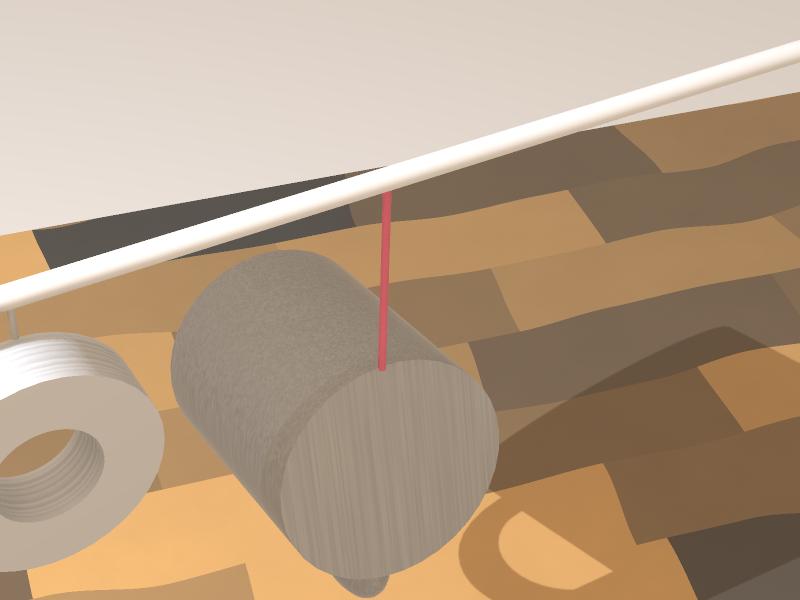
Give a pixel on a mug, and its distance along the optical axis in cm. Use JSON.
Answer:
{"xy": [334, 416], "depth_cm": 53.0}

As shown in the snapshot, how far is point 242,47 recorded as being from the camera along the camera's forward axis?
246.8 cm

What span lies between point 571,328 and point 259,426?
28.7 centimetres

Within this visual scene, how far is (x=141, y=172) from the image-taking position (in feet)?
7.340

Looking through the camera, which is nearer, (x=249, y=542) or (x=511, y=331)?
(x=249, y=542)

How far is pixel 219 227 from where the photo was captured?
0.462 metres

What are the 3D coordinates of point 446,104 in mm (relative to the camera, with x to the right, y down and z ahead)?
(63, -267, 2374)

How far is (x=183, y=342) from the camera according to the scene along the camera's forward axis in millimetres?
596

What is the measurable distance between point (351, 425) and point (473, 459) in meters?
0.050

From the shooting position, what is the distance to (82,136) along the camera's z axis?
2.293 m

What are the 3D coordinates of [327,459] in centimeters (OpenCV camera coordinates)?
(-2.2, 4.9, 53.6)

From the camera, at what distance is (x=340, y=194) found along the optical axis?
476 mm

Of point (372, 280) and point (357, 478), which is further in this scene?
point (372, 280)

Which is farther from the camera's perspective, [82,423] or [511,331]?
[511,331]

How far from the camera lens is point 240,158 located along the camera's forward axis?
89.23 inches

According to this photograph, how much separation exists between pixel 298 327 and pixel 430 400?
5.0 cm

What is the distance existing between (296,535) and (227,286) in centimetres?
9.7

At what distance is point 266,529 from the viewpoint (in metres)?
0.705
